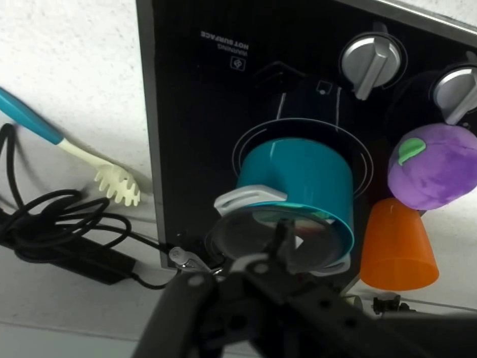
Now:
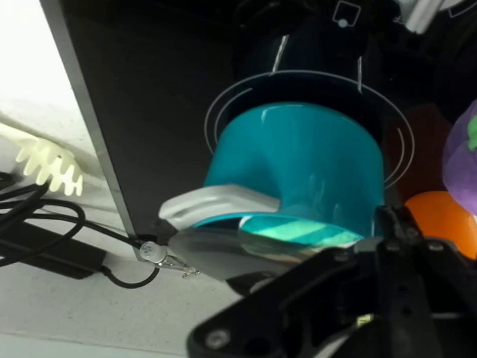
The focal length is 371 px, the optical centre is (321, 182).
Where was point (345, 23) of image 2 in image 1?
[323, 92]
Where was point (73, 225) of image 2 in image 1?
[118, 235]
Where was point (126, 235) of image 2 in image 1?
[158, 243]
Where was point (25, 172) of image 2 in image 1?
[98, 189]
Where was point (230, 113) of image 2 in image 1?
[251, 145]
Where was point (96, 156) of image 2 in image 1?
[151, 177]
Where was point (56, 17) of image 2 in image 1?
[149, 88]
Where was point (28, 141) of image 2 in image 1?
[105, 166]
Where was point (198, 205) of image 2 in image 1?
[238, 198]
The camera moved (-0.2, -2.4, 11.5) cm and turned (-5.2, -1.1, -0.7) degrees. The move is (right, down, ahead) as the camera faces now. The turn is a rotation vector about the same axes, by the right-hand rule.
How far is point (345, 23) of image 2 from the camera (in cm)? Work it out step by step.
Same point in image 1: (323, 92)
Lens distortion: small
Without the rotation = (323, 92) rotated by (5.2, 1.1, 0.7) degrees = (332, 55)
Disparity in y = 55 − 23 = 32 px
Pixels from centre = 55 − 182 = -127 px
Depth = (focal length × move down − pixels from centre × move ahead) ÷ disparity = (371 × (-2.4) − (-127) × 11.5) ÷ 32 = (-890.4 − (-1460.5)) ÷ 32 = 570.1 ÷ 32 = 17.8 cm
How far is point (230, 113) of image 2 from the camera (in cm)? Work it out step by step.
Same point in image 1: (251, 145)
Lens distortion: small
Without the rotation = (251, 145) rotated by (5.2, 1.1, 0.7) degrees = (258, 110)
Disparity in x = 258 − 230 = 28 px
Pixels from centre = 258 − 321 = -63 px
Depth = (focal length × move right − pixels from centre × move ahead) ÷ disparity = (371 × (-0.2) − (-63) × 11.5) ÷ 28 = (-74.2 − (-724.5)) ÷ 28 = 650.3 ÷ 28 = 23.2 cm
